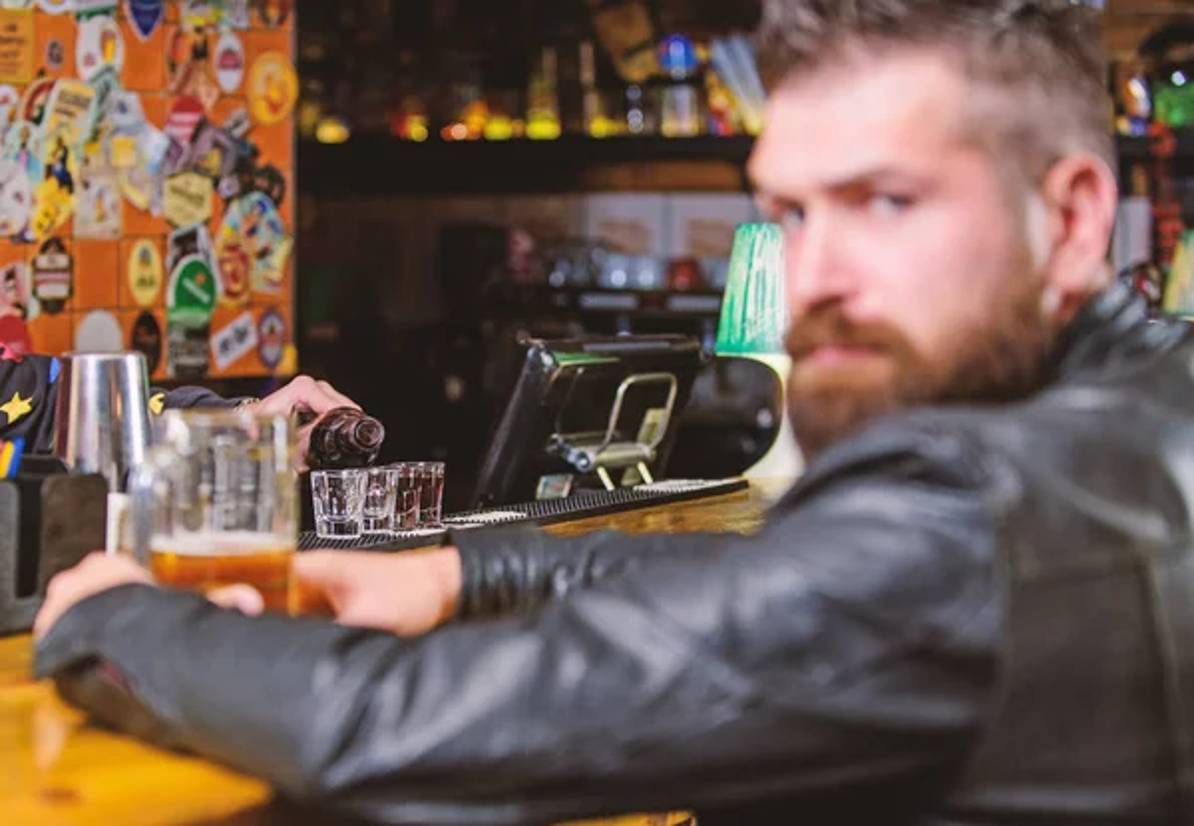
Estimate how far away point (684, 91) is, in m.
6.44
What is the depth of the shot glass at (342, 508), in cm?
238.5
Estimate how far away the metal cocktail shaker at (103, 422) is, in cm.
180.8
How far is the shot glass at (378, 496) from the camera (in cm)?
241.4
